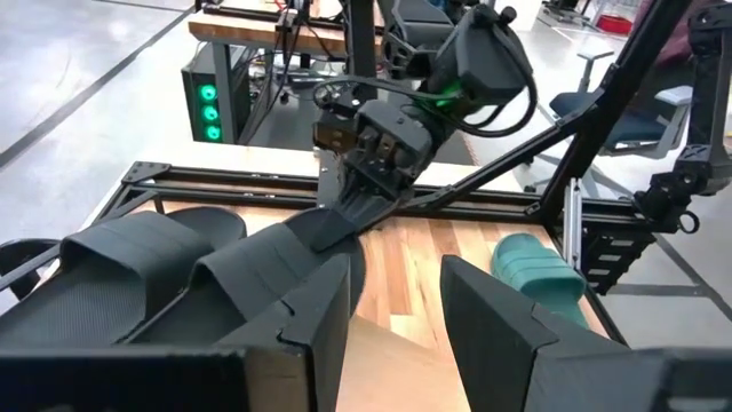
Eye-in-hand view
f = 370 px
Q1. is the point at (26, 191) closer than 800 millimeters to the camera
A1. no

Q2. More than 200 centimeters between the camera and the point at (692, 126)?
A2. no

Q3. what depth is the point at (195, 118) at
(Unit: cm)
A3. I'd say 204.2 centimeters.

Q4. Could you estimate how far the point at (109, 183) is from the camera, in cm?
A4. Roughly 187.7 centimeters.

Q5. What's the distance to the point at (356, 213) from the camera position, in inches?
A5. Estimated at 12.9 inches.

